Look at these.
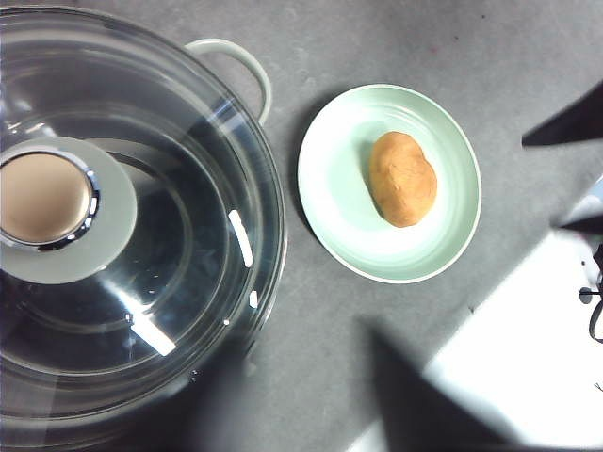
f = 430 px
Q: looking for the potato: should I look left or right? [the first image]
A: right
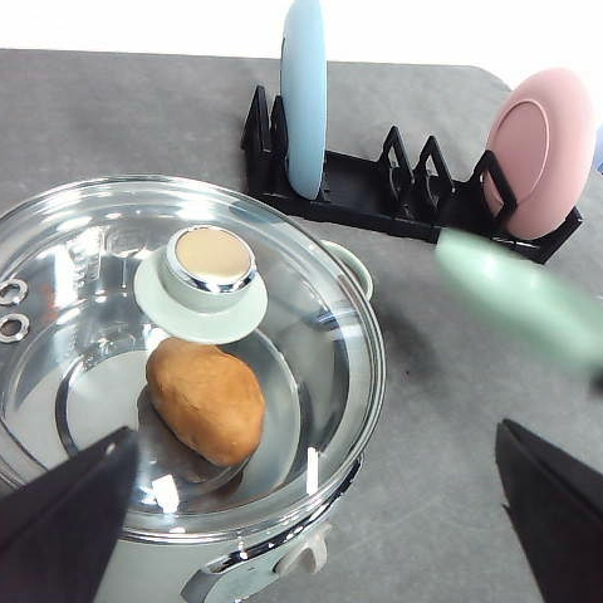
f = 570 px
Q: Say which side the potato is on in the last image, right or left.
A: left
